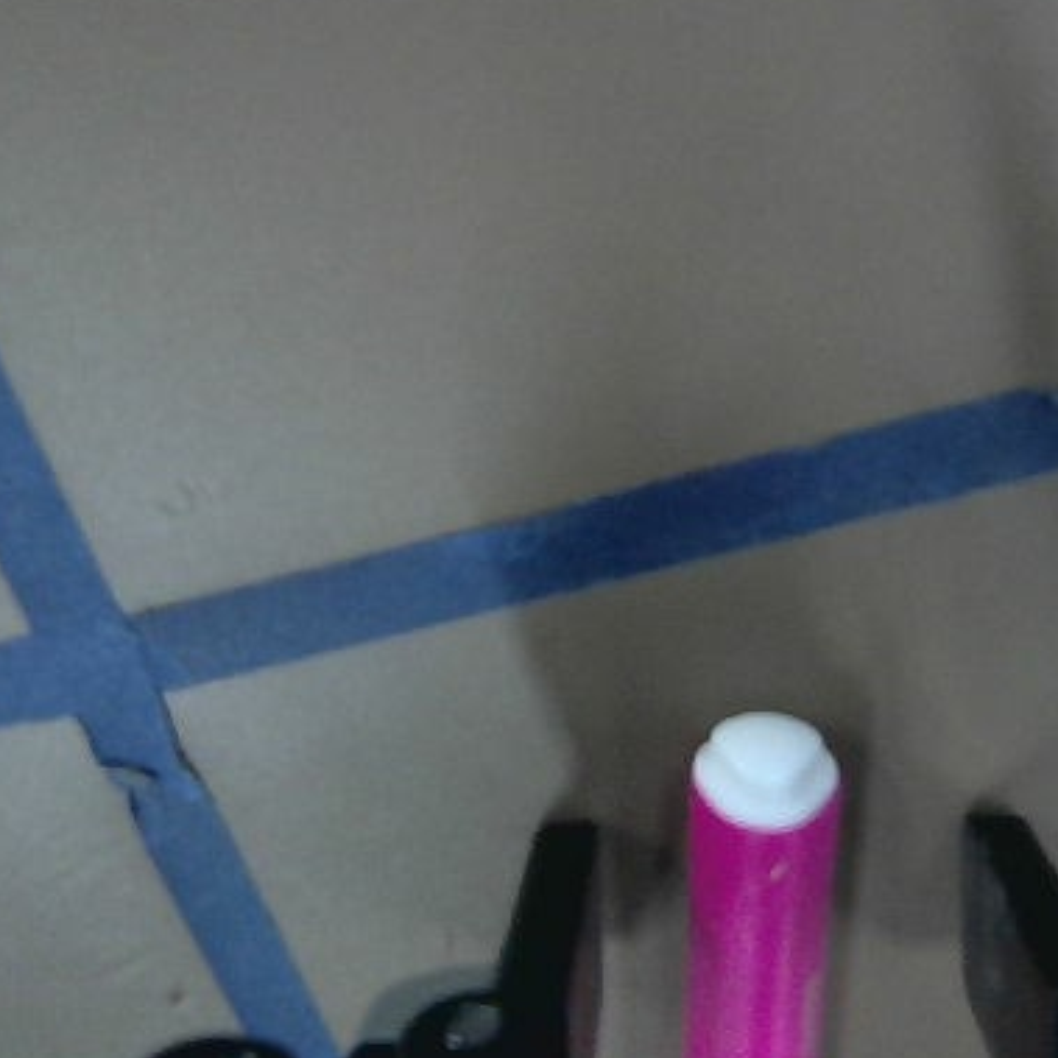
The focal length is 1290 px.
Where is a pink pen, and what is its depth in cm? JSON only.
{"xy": [766, 810], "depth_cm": 13.4}
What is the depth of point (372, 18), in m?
0.114
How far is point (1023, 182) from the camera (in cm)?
12.0
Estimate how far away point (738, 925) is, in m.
0.140
